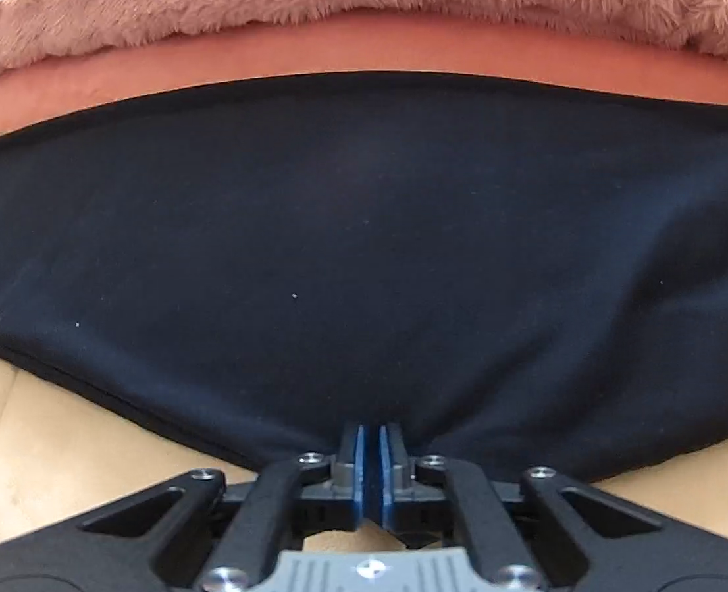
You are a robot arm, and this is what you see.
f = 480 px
> Judge whether the spot at pixel [697, 349] lies more than 8 centimetres away from the camera. (Y/N)
Y
> Can you estimate how far the spot at pixel [161, 397] is from the spot at pixel [344, 390] (cm)? Roughly is fine.
7 centimetres
> Can you see whether the spot at pixel [580, 502] or the spot at pixel [344, 390] is farther from the camera?
the spot at pixel [344, 390]
